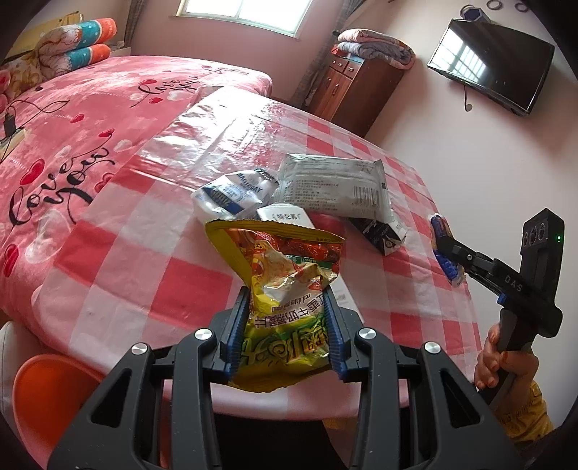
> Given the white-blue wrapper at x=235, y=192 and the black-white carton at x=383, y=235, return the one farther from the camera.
black-white carton
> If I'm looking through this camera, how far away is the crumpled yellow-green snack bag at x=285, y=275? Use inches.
4.2
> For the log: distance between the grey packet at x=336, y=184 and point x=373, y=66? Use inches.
57.4
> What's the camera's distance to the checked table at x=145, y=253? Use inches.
6.2
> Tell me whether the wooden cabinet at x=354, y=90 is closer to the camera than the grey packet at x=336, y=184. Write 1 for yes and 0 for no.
0
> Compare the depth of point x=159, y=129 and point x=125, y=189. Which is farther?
point x=159, y=129
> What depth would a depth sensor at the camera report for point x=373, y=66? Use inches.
42.2
